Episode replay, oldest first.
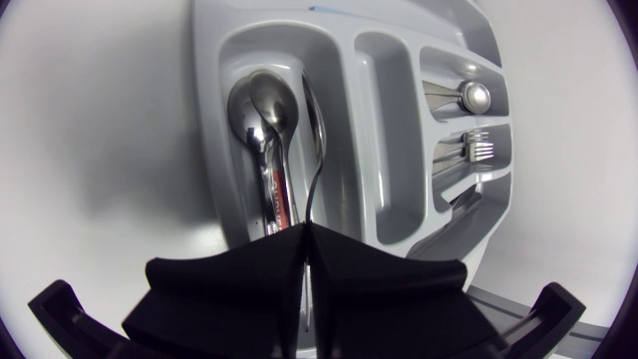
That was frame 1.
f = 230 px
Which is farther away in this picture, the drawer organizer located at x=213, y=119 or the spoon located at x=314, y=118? Between the drawer organizer located at x=213, y=119 and the spoon located at x=314, y=118, the greater distance from the camera belongs to the spoon.
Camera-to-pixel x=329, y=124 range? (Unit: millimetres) The range from the camera to pixel x=329, y=124 is 119 millimetres.
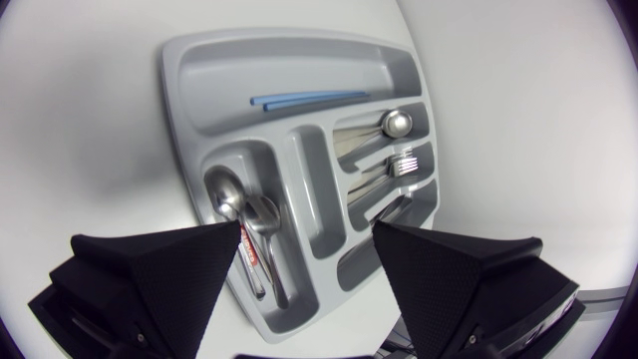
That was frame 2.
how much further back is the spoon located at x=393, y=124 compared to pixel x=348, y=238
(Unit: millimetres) With pixel x=348, y=238 set to zero depth, the spoon located at x=393, y=124 sits at 111 millimetres.
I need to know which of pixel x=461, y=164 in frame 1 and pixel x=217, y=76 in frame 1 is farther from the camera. Between pixel x=217, y=76 in frame 1 and pixel x=461, y=164 in frame 1, the one that lies farther from the camera is pixel x=461, y=164 in frame 1.
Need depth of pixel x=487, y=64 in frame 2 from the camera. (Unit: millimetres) From the look of it, pixel x=487, y=64 in frame 2 is 360 millimetres from the camera.
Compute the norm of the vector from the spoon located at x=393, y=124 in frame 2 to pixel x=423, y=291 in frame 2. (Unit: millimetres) The distance of the spoon located at x=393, y=124 in frame 2 from pixel x=423, y=291 in frame 2 is about 298 millimetres.
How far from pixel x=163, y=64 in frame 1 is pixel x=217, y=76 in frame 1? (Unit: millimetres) The segment joining pixel x=217, y=76 in frame 1 and pixel x=163, y=64 in frame 1 has a length of 47 millimetres.
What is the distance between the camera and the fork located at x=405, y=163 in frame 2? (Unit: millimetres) In camera coordinates, the fork located at x=405, y=163 in frame 2 has a depth of 351 millimetres.
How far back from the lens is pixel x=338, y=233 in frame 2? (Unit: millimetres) Measured from the camera, pixel x=338, y=233 in frame 2 is 221 millimetres away.
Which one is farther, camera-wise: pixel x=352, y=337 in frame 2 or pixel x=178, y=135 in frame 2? Of pixel x=352, y=337 in frame 2 and pixel x=178, y=135 in frame 2, the more distant from the viewpoint is pixel x=352, y=337 in frame 2.
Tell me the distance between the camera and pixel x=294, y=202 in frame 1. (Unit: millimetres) The camera depth at pixel x=294, y=202 in frame 1 is 124 millimetres.
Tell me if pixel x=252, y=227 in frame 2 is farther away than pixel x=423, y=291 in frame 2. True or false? True.
